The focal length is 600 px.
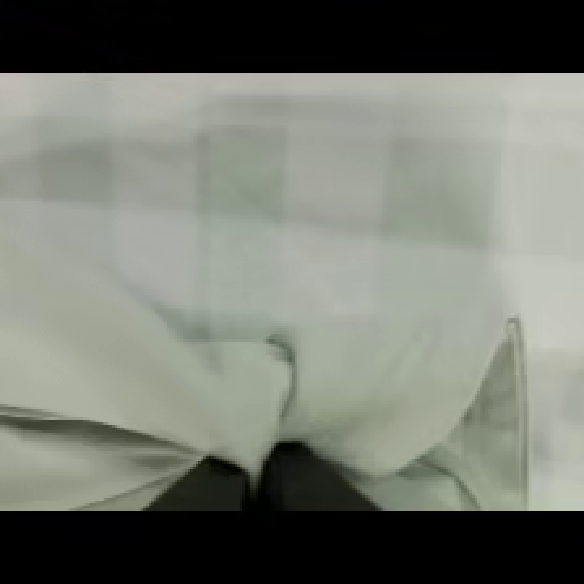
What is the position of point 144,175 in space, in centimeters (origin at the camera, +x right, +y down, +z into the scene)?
(-4.8, -6.6, 26.4)

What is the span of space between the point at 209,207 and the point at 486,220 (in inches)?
4.41

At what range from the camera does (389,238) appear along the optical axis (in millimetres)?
238

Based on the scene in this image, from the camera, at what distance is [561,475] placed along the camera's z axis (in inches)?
9.51

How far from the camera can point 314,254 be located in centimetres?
24.9

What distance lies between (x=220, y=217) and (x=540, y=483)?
0.173 meters

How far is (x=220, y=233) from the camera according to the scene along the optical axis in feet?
0.854

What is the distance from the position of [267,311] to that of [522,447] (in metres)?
0.119

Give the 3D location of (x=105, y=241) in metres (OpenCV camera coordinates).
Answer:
(-0.069, -0.040, 0.279)

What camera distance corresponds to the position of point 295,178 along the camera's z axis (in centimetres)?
24.3

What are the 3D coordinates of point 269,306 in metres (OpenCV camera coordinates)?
(0.007, -0.009, 0.262)

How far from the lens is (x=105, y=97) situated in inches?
10.29

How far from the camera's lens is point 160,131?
257 mm

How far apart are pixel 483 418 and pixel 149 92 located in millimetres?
194

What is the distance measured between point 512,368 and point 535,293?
0.103 feet

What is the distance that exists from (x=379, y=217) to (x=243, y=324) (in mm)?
76

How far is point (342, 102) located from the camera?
23.0cm

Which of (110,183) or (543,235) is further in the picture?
(110,183)

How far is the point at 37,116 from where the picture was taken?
27.3cm

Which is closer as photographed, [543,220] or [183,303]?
[543,220]

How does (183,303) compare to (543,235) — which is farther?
(183,303)
